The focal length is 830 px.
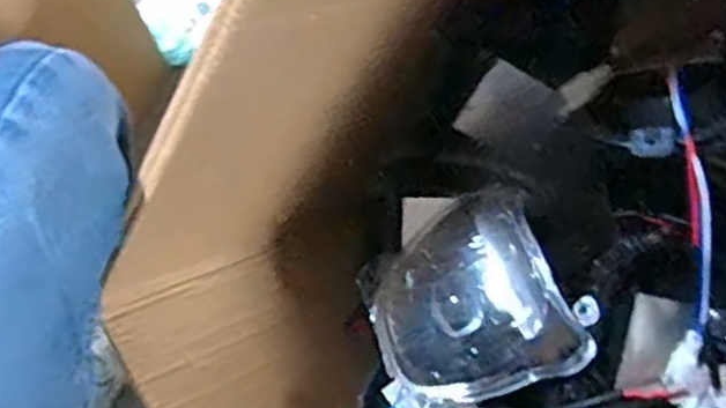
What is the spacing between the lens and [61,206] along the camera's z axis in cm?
46.1

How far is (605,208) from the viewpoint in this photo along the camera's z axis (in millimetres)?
568

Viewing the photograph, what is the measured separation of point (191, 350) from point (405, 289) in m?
0.164

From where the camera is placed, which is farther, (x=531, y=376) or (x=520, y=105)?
(x=520, y=105)

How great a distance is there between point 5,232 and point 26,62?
0.094 m

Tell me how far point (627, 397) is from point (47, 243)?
0.340 metres

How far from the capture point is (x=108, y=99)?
1.619 feet

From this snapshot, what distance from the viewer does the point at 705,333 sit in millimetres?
448

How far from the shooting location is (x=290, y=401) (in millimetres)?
619

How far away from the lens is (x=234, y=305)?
24.80 inches

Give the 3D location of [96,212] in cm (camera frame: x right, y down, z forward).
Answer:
(-15.1, 0.5, 48.1)

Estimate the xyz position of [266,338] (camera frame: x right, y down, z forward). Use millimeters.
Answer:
(-73, 102, 635)

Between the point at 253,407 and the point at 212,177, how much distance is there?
0.168m

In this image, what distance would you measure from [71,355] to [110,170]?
0.352ft

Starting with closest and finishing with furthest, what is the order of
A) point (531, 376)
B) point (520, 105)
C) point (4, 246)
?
point (4, 246)
point (531, 376)
point (520, 105)

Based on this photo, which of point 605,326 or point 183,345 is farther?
point 183,345

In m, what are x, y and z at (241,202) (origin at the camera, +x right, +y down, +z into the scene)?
(-0.086, -0.001, 0.590)

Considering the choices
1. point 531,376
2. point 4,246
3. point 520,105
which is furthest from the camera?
point 520,105

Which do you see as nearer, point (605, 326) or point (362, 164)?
point (605, 326)

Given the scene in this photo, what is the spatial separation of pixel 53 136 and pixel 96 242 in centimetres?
6.5

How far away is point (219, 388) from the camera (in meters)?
0.591

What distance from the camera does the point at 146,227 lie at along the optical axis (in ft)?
1.874

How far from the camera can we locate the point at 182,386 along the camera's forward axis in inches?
22.67
